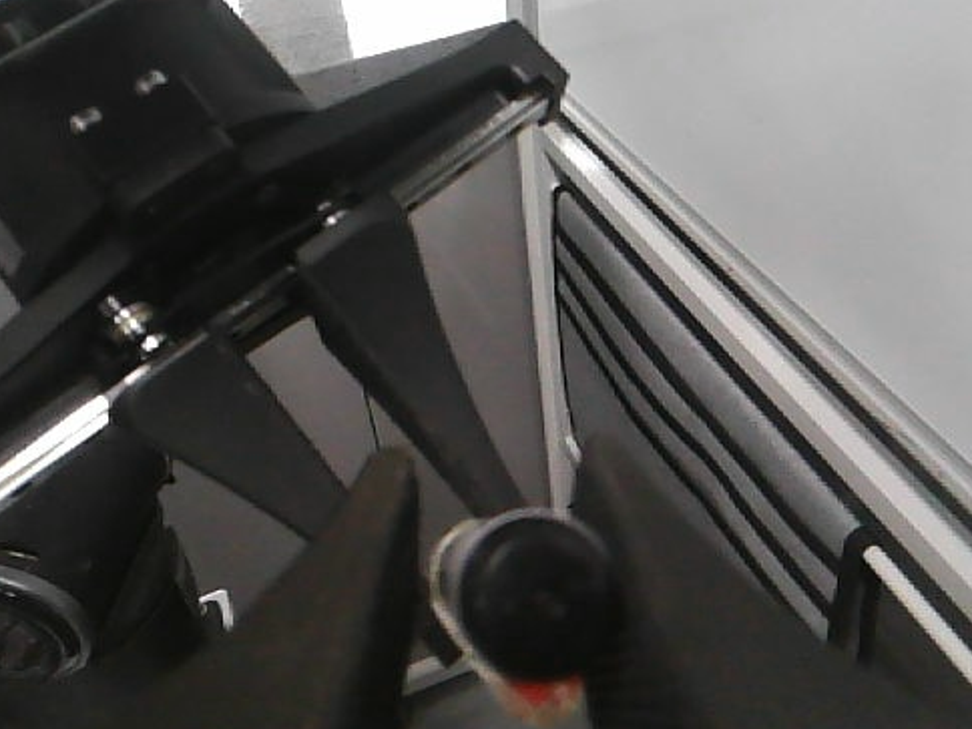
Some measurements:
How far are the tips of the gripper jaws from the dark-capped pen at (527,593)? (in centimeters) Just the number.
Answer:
3.3
